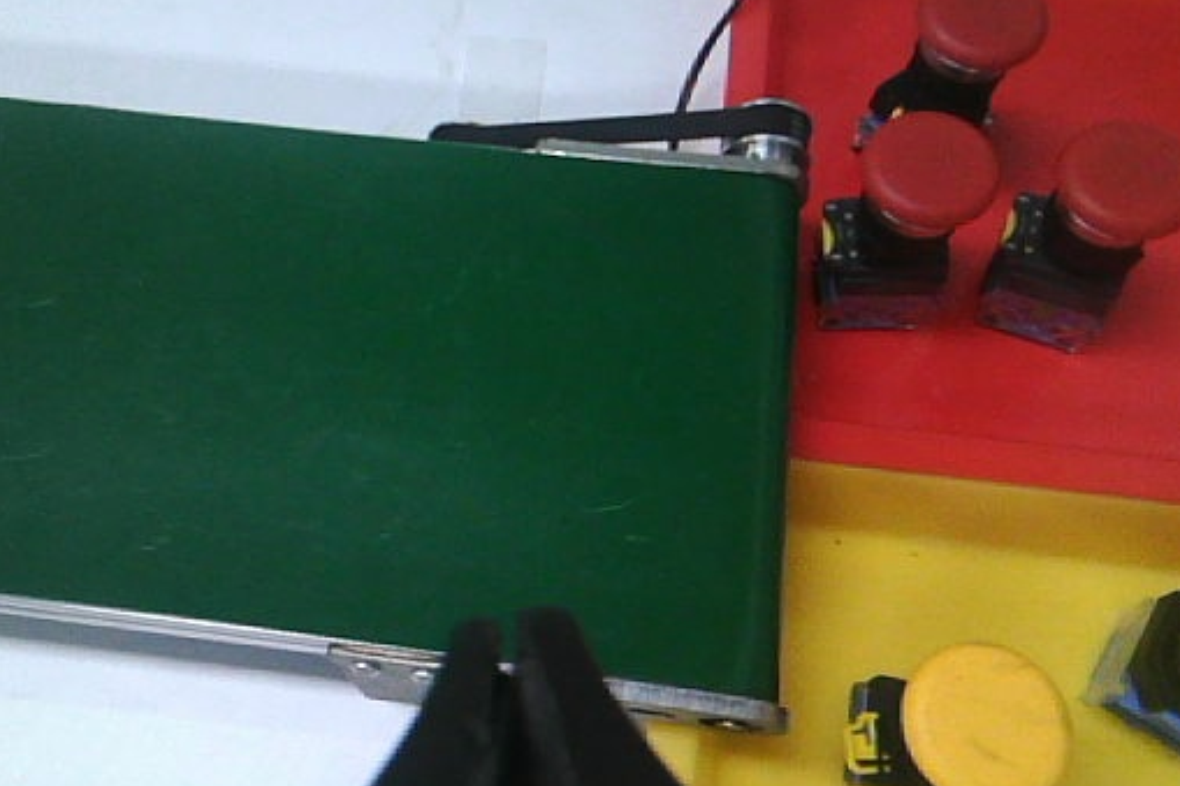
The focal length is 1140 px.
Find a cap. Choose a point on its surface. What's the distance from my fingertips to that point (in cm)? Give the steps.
Where the fingertips would meet: pixel (531, 708), depth ≈ 11.7 cm
Cap: pixel (986, 729), depth ≈ 26.2 cm
Forward = object depth − fingertip depth = 26.2 − 11.7 = 14.5 cm
Right of the fingertips ≈ 10.7 cm
Down from the fingertips ≈ 4.4 cm
Total distance = √(forward² + right² + down²) = √(14.5² + 10.7² + 4.4²) = 18.5 cm
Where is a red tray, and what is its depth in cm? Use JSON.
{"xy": [1146, 411], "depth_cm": 37.0}
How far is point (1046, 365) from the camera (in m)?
0.378
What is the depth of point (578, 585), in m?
0.285
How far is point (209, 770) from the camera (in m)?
0.338
